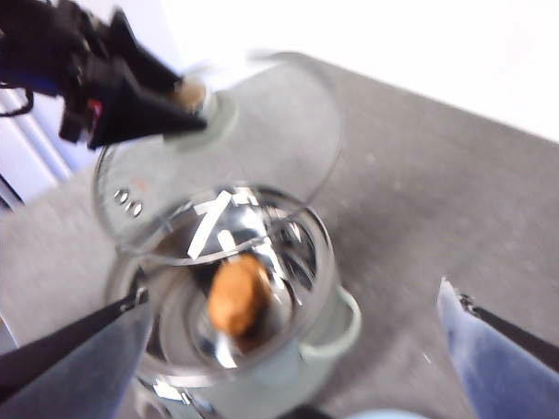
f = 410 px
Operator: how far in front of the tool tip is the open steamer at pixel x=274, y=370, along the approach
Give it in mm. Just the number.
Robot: 180
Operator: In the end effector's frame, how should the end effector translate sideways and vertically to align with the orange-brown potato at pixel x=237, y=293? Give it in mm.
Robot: left by 63, down by 157
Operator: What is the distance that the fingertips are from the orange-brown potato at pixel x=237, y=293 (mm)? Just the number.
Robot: 313
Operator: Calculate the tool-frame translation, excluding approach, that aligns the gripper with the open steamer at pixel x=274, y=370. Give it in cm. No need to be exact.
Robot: left by 2, down by 18
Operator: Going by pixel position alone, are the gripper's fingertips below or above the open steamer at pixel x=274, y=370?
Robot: above
